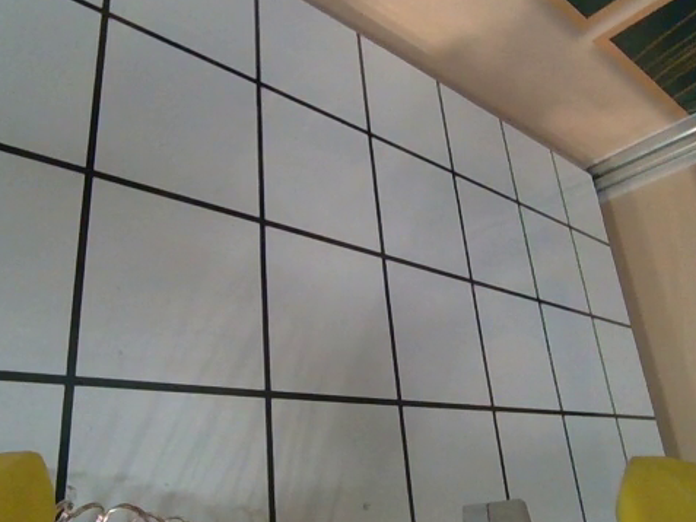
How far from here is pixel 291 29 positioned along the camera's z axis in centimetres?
41.6

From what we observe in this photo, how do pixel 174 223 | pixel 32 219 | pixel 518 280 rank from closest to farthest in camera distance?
pixel 32 219, pixel 174 223, pixel 518 280

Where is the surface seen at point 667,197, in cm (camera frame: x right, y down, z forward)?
(40.0, -7.9, 73.5)

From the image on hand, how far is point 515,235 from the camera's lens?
1.773ft

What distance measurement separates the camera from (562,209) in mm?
633

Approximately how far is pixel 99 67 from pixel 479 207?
0.331 m

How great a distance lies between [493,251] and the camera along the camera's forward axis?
50.3 centimetres

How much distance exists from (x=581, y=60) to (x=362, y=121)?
28.3cm

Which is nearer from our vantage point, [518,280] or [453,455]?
[453,455]

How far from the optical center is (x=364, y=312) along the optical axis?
0.367 m

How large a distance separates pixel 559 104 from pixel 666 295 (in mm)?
273

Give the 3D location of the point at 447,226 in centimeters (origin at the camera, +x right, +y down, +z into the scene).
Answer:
(7.9, -2.7, 46.6)

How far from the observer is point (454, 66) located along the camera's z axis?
0.567 meters

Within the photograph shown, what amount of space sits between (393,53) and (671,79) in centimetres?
32.5

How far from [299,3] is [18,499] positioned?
0.418 meters

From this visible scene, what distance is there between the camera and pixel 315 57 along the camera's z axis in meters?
0.425

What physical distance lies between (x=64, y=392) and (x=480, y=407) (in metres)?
0.287

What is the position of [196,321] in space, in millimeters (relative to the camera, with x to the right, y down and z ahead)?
(-75, 30, 284)

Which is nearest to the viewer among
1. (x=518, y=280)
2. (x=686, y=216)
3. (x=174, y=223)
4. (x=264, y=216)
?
(x=174, y=223)

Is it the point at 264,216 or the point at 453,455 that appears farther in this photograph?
the point at 453,455

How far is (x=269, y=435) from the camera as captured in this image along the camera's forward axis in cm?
29.0

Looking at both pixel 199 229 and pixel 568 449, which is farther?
pixel 568 449

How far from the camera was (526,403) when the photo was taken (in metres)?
0.457
